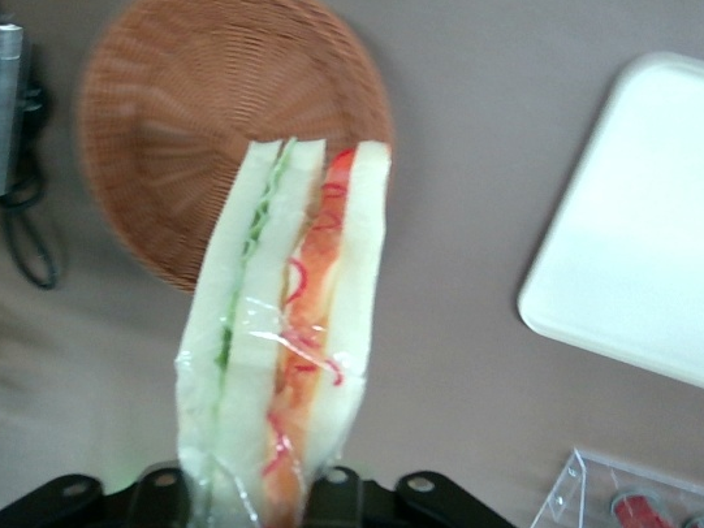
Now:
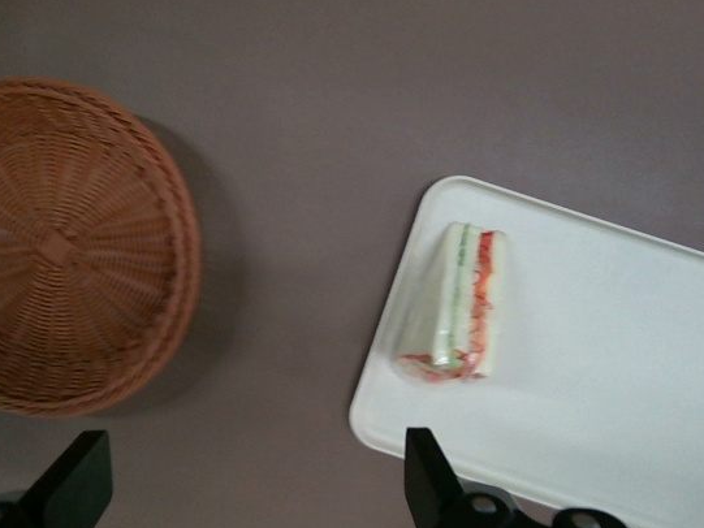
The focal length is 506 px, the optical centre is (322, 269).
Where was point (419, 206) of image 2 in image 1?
[611, 88]
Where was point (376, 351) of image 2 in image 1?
[550, 242]
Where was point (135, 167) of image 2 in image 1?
[315, 60]
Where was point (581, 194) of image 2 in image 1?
out of view
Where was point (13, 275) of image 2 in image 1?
[195, 174]
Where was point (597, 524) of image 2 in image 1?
on the gripper
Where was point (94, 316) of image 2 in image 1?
hidden
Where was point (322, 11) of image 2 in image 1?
out of view
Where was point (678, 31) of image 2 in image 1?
out of view
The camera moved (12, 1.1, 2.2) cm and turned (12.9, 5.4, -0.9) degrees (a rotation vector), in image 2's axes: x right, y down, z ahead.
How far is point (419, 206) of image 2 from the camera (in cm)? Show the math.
In image 1: (611, 88)
Lens distortion: small
Corrected for the turn = (611, 88) rotated by (-12.9, -5.4, 0.9) degrees = (540, 218)
Disparity in x = 540 - 419 = 121 px
Pixels from centre = 540 - 322 = 218 px
Depth = (focal length * move right - pixels from centre * move ahead) / disparity = (506 * 12 - 218 * 2.2) / 121 = (6072 - 479.6) / 121 = 5592.4 / 121 = 46.2 cm
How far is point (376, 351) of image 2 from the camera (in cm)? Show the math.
In image 1: (550, 242)
Lens distortion: small
Corrected for the turn = (550, 242) rotated by (-12.9, -5.4, 0.9) degrees = (497, 359)
Disparity in x = 497 - 376 = 121 px
Pixels from centre = 497 - 322 = 175 px
Depth = (focal length * move right - pixels from centre * move ahead) / disparity = (506 * 12 - 175 * 2.2) / 121 = (6072 - 385) / 121 = 5687 / 121 = 47.0 cm
